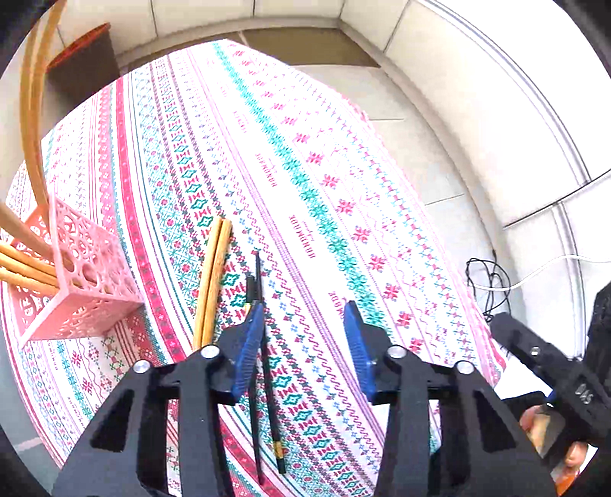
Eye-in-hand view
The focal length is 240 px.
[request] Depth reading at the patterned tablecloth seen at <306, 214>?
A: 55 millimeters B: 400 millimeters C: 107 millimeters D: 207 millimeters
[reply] D: 207 millimeters
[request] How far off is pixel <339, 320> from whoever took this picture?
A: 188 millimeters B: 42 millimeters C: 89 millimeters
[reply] A: 188 millimeters
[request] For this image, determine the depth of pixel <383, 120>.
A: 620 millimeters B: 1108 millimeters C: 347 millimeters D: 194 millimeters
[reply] A: 620 millimeters
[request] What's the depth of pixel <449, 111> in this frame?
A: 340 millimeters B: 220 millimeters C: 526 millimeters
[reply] C: 526 millimeters
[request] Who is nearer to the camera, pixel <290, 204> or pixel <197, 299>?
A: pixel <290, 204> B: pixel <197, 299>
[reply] B: pixel <197, 299>
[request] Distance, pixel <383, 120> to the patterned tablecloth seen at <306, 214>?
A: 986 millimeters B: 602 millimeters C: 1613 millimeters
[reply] B: 602 millimeters
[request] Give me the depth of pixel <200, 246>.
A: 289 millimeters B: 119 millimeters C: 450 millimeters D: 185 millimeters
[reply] D: 185 millimeters
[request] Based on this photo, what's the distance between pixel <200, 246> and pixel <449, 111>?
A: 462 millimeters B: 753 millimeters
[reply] B: 753 millimeters
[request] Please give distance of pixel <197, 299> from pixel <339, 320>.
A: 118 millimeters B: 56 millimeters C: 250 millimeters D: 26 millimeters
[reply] A: 118 millimeters
